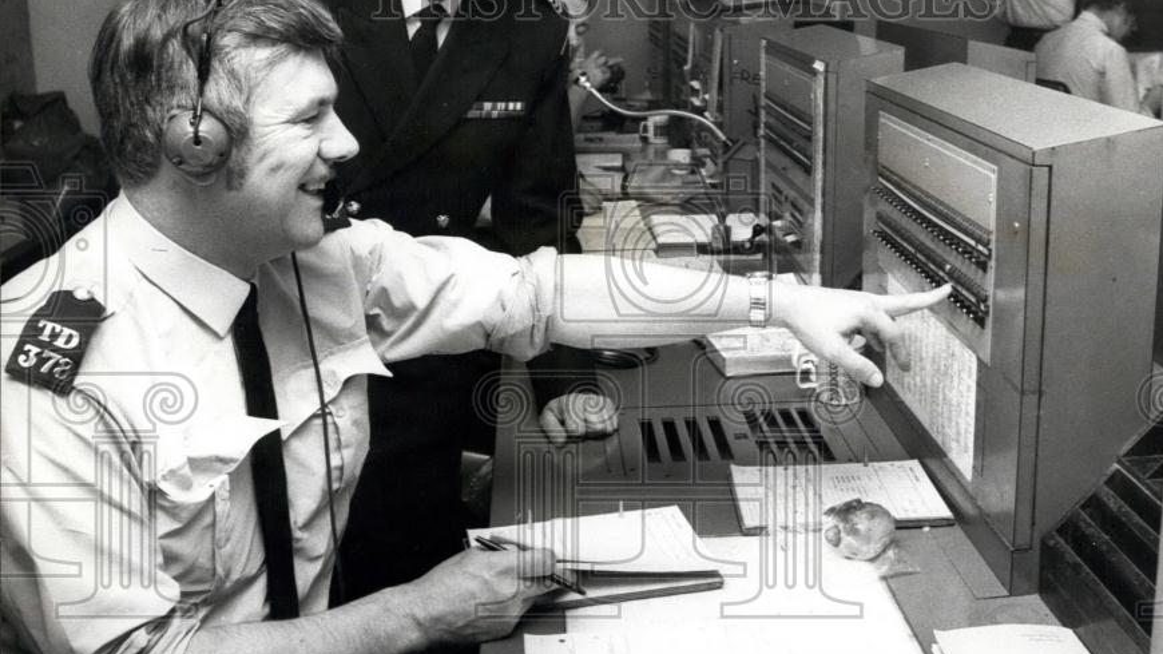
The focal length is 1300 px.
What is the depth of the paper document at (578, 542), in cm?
164.8
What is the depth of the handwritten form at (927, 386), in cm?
179.4
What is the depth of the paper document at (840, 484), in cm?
181.9
